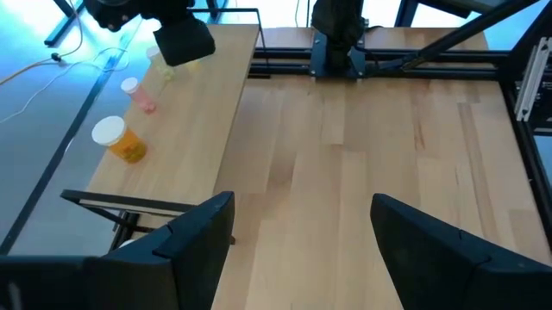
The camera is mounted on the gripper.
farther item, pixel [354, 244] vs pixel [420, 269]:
pixel [354, 244]
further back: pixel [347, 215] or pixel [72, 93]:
pixel [72, 93]
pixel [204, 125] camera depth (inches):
17.9
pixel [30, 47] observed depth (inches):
89.9
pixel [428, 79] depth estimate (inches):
25.1
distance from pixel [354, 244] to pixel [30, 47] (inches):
118.9
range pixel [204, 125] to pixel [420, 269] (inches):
16.5
